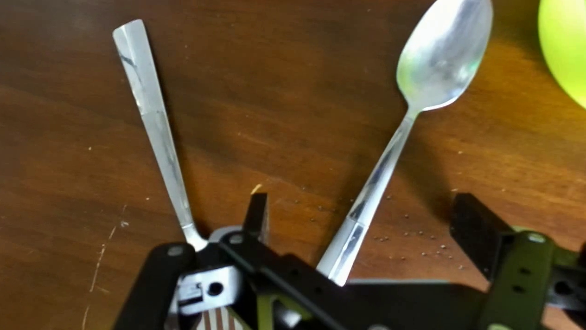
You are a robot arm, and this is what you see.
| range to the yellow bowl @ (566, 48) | 12.9 centimetres |
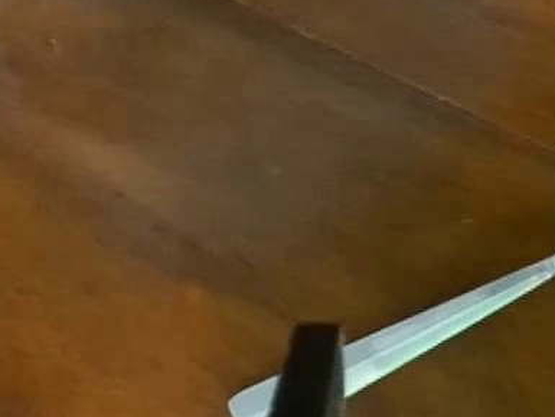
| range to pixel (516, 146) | 28.2 centimetres |
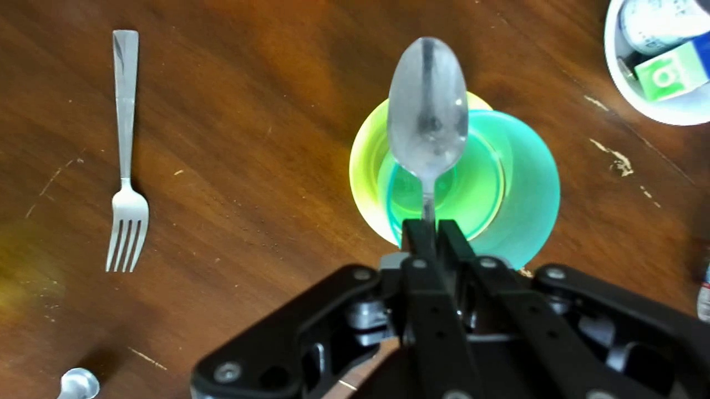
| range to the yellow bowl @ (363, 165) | 29.7 centimetres |
